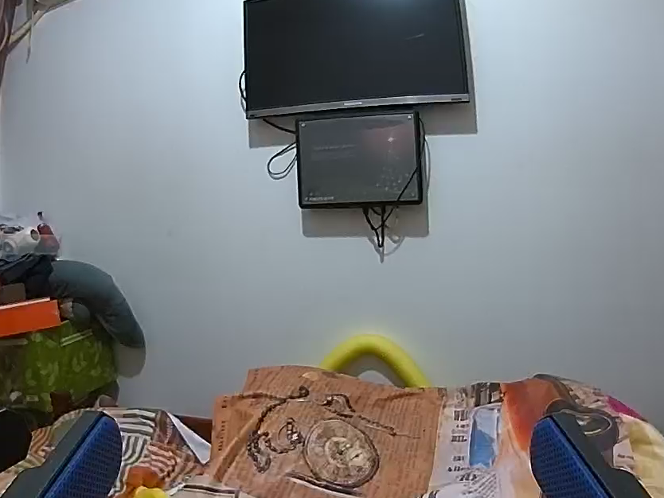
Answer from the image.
Question: On the screen, which way vertically is the smaller screen from the dark wall-mounted TV? Up or down? Answer in JSON.
Answer: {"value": "down"}

Question: Fingers open to 10 inches. Is the smaller screen too wide for them? Answer in JSON.
Answer: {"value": true}

